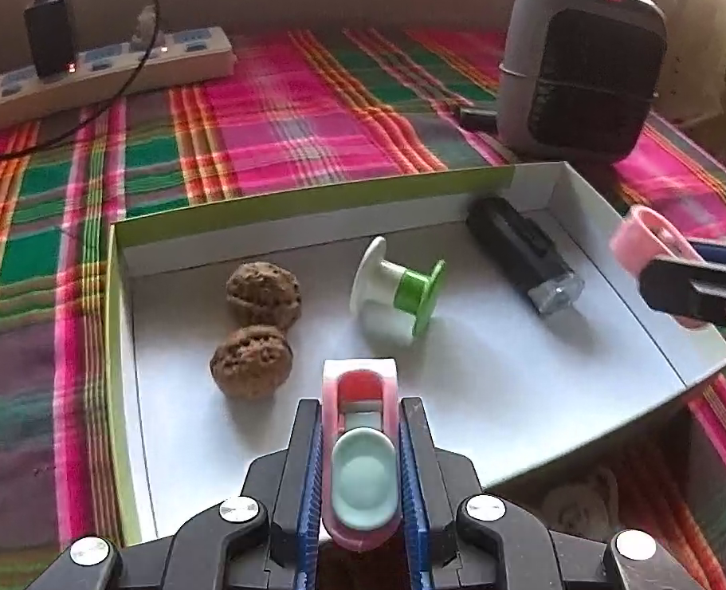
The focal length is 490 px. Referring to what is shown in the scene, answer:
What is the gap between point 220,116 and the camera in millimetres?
323

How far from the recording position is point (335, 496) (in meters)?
0.095

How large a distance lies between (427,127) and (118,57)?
265mm

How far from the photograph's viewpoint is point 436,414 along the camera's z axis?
7.18 inches

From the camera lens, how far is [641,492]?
16.5cm

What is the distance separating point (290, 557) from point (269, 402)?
0.110 metres

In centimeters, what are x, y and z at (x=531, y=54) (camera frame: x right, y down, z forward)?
(10.6, -15.0, 26.9)

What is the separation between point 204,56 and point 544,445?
36.6cm

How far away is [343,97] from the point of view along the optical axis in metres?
0.361

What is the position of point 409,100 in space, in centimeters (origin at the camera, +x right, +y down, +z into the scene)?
(3.6, -15.1, 36.1)

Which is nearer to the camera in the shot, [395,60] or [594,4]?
[594,4]

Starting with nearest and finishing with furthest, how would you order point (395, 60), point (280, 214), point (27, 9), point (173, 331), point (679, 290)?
point (679, 290), point (173, 331), point (280, 214), point (27, 9), point (395, 60)

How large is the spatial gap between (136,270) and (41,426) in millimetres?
82

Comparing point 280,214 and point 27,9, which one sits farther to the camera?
point 27,9

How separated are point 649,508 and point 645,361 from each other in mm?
75

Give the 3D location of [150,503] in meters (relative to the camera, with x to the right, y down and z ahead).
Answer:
(-0.071, 0.070, 0.143)

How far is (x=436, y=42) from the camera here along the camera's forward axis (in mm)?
488

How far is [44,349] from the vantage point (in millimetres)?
182

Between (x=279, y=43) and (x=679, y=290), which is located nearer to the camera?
(x=679, y=290)

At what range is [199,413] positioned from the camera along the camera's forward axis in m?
0.171

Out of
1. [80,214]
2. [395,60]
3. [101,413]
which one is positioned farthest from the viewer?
[395,60]

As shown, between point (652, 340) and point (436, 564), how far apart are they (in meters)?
0.201

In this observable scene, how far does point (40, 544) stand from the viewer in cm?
12.8
